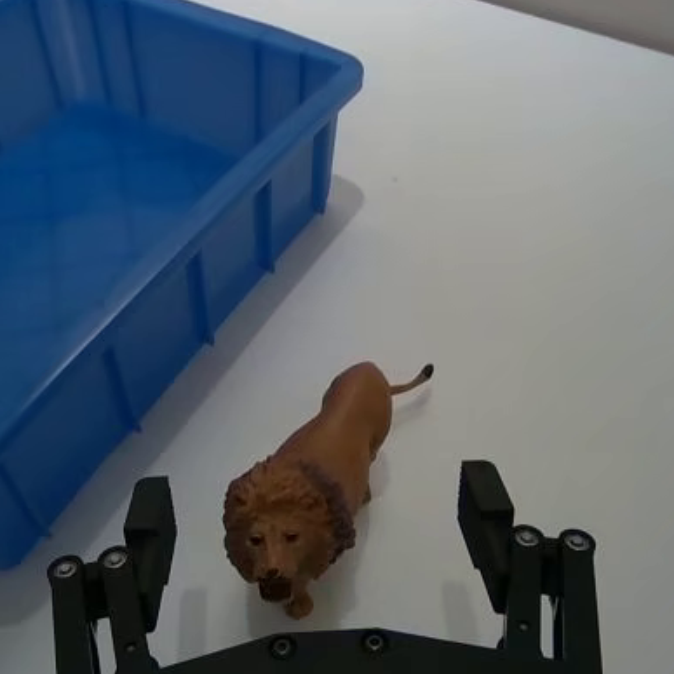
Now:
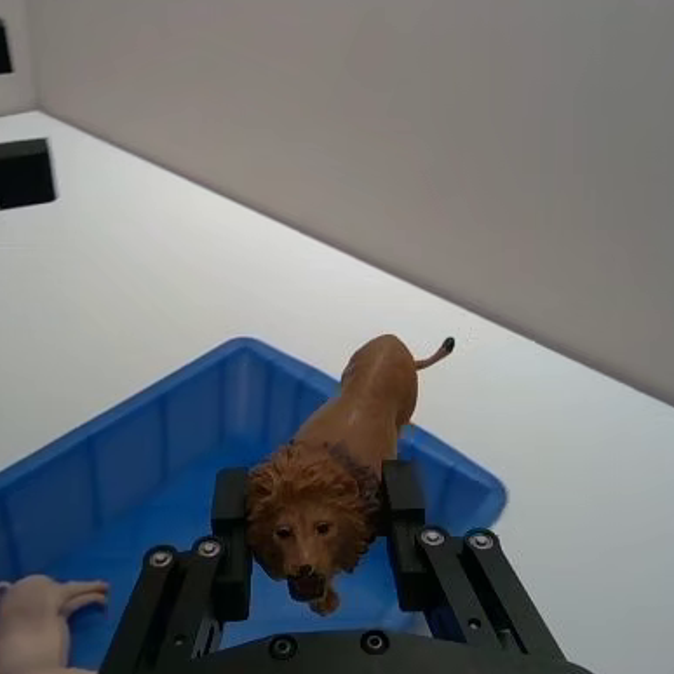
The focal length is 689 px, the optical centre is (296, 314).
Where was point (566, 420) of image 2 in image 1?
[448, 41]
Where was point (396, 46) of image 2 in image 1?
out of view
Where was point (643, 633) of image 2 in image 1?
[524, 209]
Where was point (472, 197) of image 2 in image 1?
out of view
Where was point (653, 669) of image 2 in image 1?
[533, 237]
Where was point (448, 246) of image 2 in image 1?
out of view
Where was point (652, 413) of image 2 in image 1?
[539, 24]
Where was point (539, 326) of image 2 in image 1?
out of view
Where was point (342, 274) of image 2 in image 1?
out of view
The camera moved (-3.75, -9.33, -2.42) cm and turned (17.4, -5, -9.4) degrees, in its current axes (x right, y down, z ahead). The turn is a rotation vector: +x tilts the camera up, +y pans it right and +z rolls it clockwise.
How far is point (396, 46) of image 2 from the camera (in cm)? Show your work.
Same point in image 1: out of view, so can't triangulate
Depth ~ 55.4 cm
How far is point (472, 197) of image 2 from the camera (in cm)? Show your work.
Same point in image 1: out of view, so can't triangulate
Depth ~ 56.3 cm
